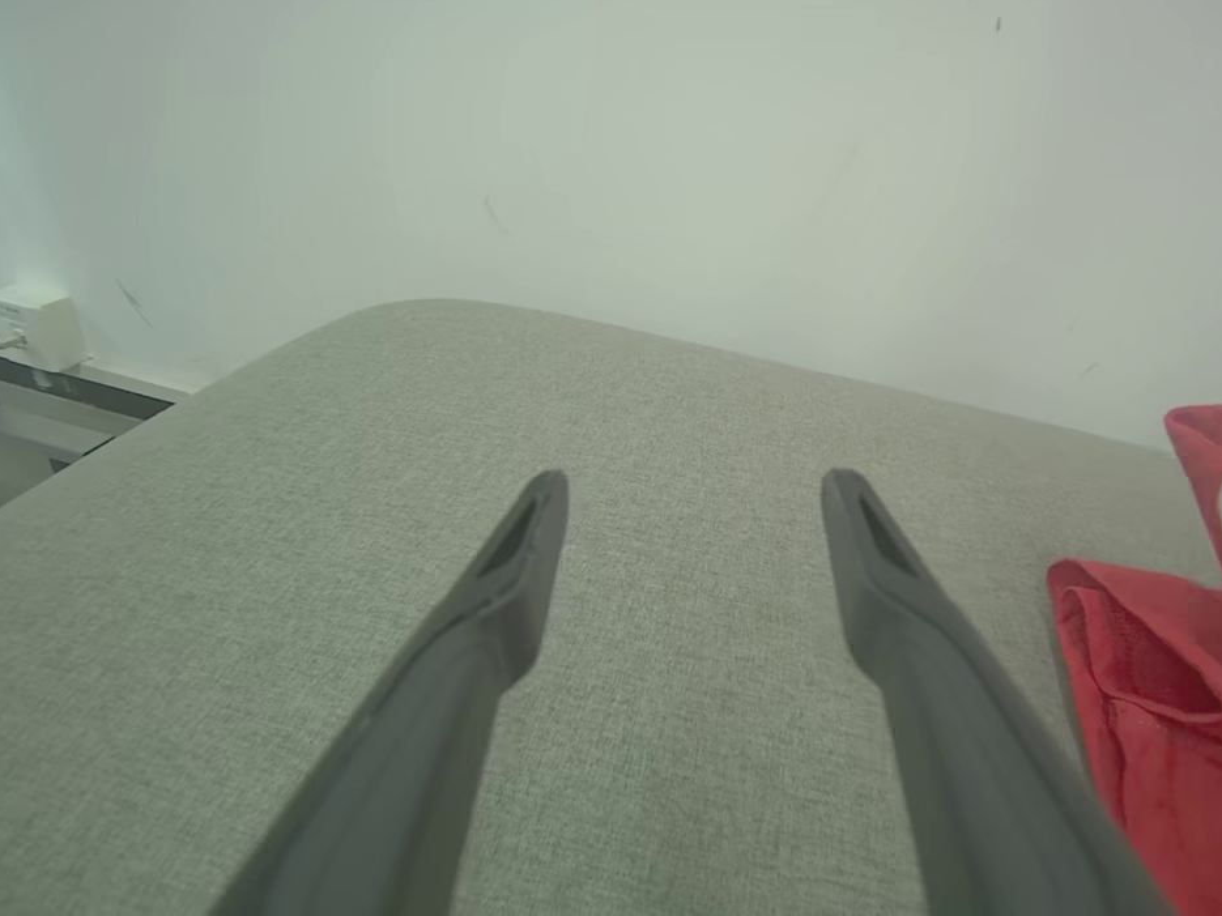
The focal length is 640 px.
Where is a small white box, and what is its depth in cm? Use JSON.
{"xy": [33, 310], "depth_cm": 70.6}
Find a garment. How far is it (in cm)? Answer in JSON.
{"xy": [1212, 682], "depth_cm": 19.6}
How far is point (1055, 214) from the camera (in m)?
0.520
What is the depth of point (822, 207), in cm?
55.0
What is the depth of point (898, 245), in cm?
55.4
